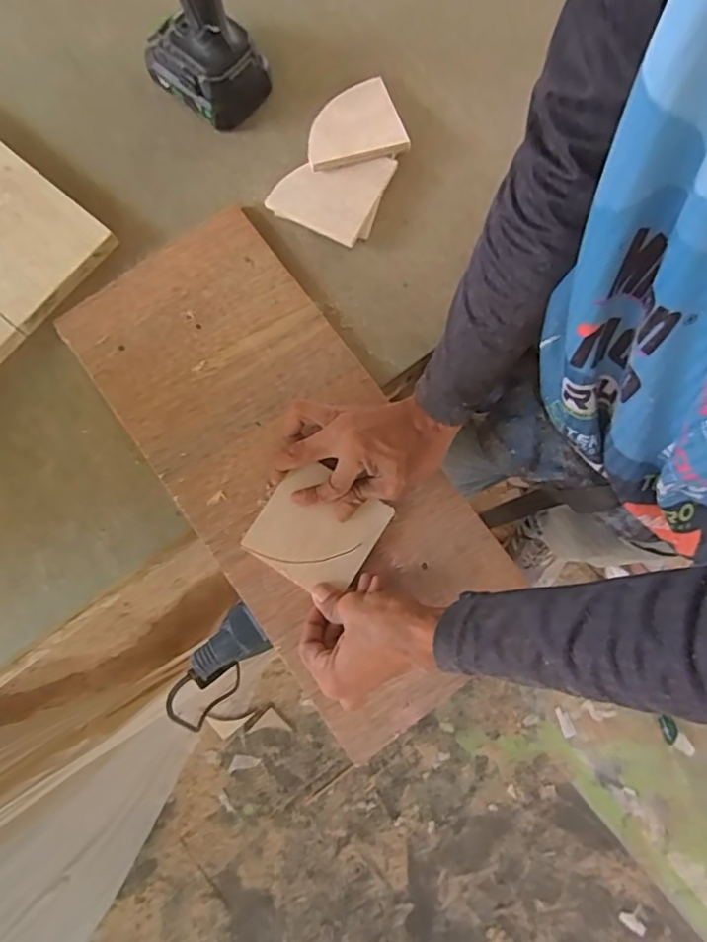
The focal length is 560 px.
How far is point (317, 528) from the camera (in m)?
0.49
